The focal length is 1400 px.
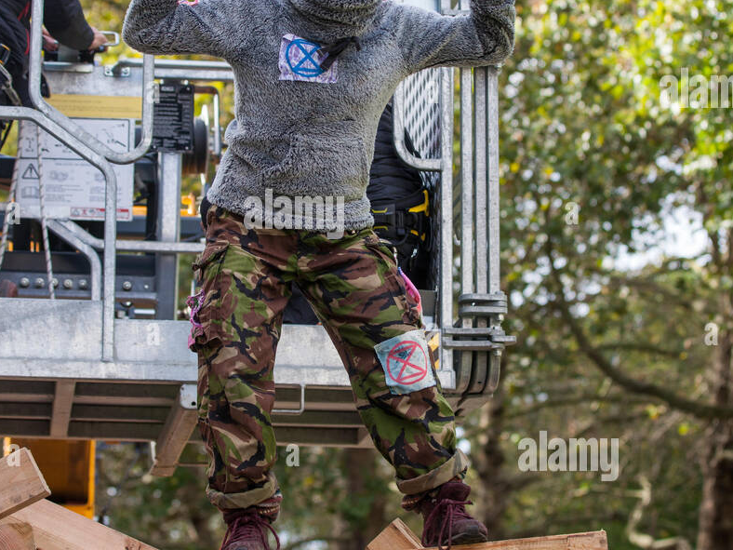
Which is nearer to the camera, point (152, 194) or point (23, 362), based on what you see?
point (23, 362)

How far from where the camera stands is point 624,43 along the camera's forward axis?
1368cm

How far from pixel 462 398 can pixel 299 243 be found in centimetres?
137

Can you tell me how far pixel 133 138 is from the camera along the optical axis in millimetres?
6027

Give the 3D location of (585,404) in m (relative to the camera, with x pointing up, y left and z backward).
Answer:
(-1.68, -2.85, -18.49)

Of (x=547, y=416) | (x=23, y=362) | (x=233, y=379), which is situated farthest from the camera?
(x=547, y=416)

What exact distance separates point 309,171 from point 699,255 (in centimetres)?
1175

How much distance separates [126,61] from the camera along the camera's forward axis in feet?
20.9

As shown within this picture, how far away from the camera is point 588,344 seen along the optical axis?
1543cm

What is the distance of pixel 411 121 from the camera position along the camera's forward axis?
6.03m

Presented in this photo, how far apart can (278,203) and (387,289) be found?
1.33 feet

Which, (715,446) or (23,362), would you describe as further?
(715,446)

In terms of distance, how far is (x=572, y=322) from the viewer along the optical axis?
15.0 m

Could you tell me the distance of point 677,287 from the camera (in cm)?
1507

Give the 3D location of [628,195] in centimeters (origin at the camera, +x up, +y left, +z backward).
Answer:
(81, -267, -1449)

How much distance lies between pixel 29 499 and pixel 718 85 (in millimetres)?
9430

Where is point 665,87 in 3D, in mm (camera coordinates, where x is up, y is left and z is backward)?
(1637, -2600, -12351)

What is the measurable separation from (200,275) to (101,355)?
920mm

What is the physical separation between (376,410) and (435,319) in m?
1.13

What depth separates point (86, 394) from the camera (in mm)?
5286

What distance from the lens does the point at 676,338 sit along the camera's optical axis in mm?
18399

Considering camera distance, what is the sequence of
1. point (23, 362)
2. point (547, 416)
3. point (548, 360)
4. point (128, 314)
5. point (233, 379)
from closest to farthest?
point (233, 379) < point (23, 362) < point (128, 314) < point (548, 360) < point (547, 416)
